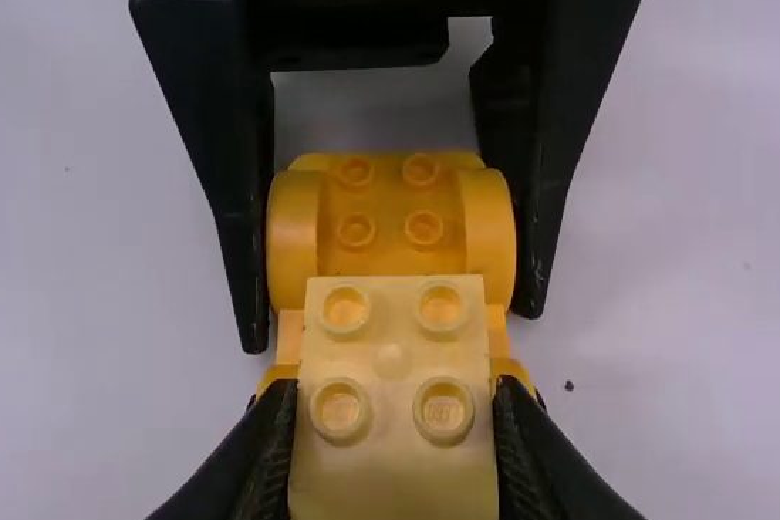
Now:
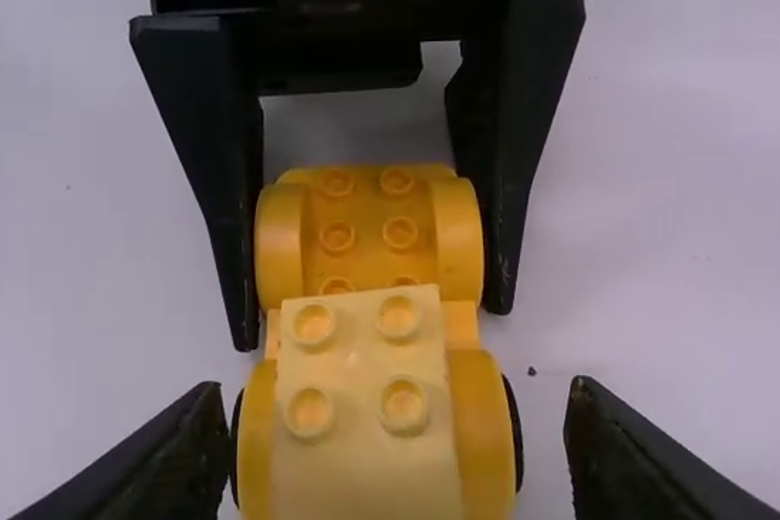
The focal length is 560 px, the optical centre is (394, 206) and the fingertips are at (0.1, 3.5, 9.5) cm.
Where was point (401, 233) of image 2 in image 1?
[425, 229]
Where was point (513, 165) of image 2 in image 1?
[551, 156]
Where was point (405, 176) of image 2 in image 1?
[430, 165]
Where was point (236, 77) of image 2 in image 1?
[247, 52]
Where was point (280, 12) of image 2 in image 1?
out of view
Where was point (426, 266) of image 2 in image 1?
[453, 265]
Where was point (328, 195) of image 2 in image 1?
[347, 184]
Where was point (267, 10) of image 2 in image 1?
out of view
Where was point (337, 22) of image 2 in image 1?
out of view
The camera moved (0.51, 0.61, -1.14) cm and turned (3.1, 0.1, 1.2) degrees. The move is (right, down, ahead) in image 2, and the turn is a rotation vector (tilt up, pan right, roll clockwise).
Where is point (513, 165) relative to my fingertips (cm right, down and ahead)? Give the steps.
Same point in image 1: (551, 156)
Lens distortion: small
With the camera's turn undone = (551, 156) rotated by (-3.1, -0.1, -1.2) degrees = (549, 183)
Shift in x = 549 − 513 = 36 px
Pixels from centre = 549 − 394 = 155 px
Depth = (focal length × move right − pixels from centre × move ahead) / shift = (560 × 0.51 − 155 × (-1.14)) / 36 = (285.6 − (-176.7)) / 36 = 462.3 / 36 = 12.8 cm
Right of the camera = (x − centre x) × depth / focal length = (513 − 394) × 12.8 / 560 = 2.7 cm
Down from the camera = (y − centre y) × depth / focal length = (165 − 206) × 12.8 / 560 = -0.9 cm
From the fingertips = (right, down, depth) − fingertips = (2.7, -0.9, 12.8) − (0.1, 3.5, 9.5) = (2.6, -4.4, 3.3) cm
Between the fingers? no
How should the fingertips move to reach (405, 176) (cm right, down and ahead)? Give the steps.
Same point in image 1: (430, 165)
Lens distortion: small
With the camera's turn undone = (430, 165) rotated by (-3.1, -0.1, -1.2) degrees = (428, 195)
Shift in x = 428 − 405 = 23 px
Pixels from centre = 428 − 394 = 34 px
Depth = (focal length × move right − pixels from centre × move ahead) / shift = (560 × 0.51 − 34 × (-1.14)) / 23 = (285.6 − (-38.76)) / 23 = 324.36 / 23 = 14.1 cm
Right of the camera = (x − centre x) × depth / focal length = (405 − 394) × 14.1 / 560 = 0.3 cm
Down from the camera = (y − centre y) × depth / focal length = (176 − 206) × 14.1 / 560 = -0.8 cm
From the fingertips = (right, down, depth) − fingertips = (0.3, -0.8, 14.1) − (0.1, 3.5, 9.5) = (0.2, -4.3, 4.6) cm
Between the fingers? no
